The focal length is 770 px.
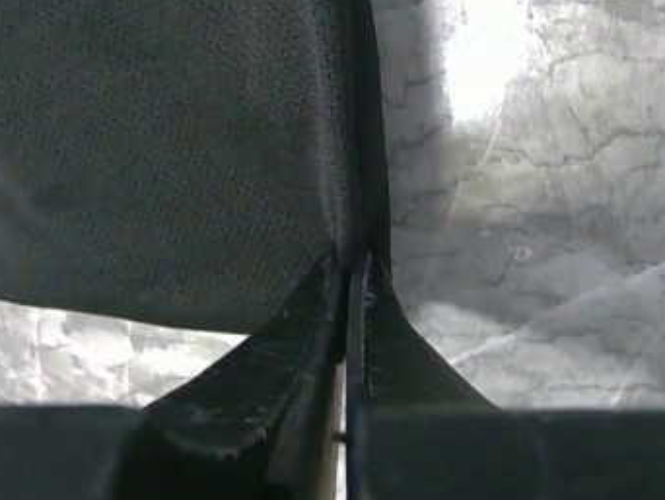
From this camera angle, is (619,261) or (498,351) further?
(498,351)

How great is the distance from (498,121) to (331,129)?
0.029 meters

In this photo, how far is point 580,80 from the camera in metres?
0.114

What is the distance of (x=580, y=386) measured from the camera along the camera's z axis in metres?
0.144

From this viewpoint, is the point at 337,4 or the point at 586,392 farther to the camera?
the point at 586,392

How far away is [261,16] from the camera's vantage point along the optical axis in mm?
130

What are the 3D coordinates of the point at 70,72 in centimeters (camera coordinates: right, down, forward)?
(-5.4, -3.7, 15.8)

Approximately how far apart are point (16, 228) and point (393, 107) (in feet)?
0.365

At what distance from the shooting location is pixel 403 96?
13.1 cm

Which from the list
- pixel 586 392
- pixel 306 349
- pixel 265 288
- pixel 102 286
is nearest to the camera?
pixel 306 349

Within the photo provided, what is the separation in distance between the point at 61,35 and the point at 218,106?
38mm

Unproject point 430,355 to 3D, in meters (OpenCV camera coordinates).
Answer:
(0.012, 0.013, 0.094)

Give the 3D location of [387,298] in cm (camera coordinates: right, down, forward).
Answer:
(0.9, 0.7, 11.7)

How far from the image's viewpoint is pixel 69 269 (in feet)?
0.646

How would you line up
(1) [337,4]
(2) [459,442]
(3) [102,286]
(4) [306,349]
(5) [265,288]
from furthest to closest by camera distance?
(3) [102,286] → (5) [265,288] → (1) [337,4] → (4) [306,349] → (2) [459,442]

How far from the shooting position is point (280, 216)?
0.503ft

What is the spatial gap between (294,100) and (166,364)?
100 millimetres

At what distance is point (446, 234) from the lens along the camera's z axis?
0.142 metres

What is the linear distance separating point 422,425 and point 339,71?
9.9 cm

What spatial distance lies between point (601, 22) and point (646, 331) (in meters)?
0.055

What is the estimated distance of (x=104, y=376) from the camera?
0.228 metres

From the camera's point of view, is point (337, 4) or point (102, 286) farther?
point (102, 286)

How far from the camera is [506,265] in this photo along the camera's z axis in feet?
0.455
